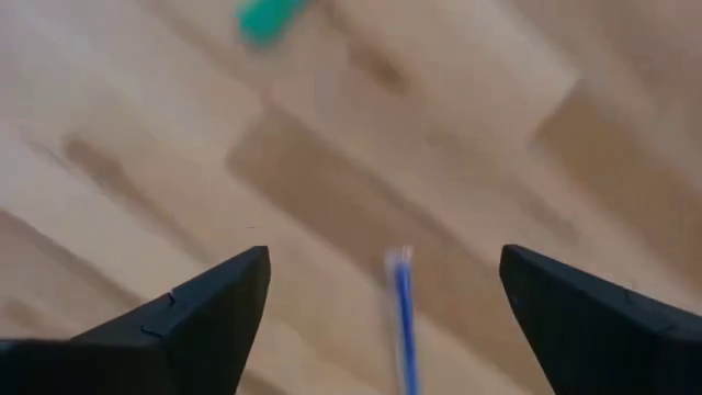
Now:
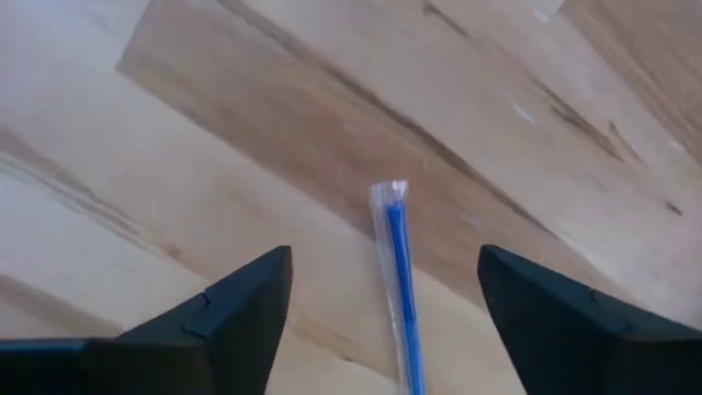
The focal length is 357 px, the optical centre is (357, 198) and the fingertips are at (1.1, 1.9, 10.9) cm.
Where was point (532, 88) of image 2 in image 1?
[521, 191]
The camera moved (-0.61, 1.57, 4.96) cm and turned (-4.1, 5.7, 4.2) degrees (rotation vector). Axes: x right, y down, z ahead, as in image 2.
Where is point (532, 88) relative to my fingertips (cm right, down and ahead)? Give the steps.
Same point in image 1: (521, 191)
Lens distortion: small
Without the rotation = (521, 191) rotated by (4.1, -5.7, -4.2) degrees = (479, 156)
Disparity in y = 156 - 88 = 68 px
Pixels from centre = 156 - 198 = -42 px
Depth = (focal length * move down - pixels from centre * move ahead) / disparity = (357 * 1.57 - (-42) * 4.96) / 68 = (560.49 - (-208.32)) / 68 = 768.81 / 68 = 11.3 cm
Right of the camera = (x - centre x) * depth / focal length = (532 - 357) * 11.3 / 357 = 5.5 cm
Down from the camera = (y - centre y) * depth / focal length = (88 - 198) * 11.3 / 357 = -3.5 cm
Offset = (right, down, depth) - fingertips = (5.5, -3.5, 11.3) - (1.1, 1.9, 10.9) = (4.4, -5.4, 0.4) cm
Would the fingertips close on that exact spot? no
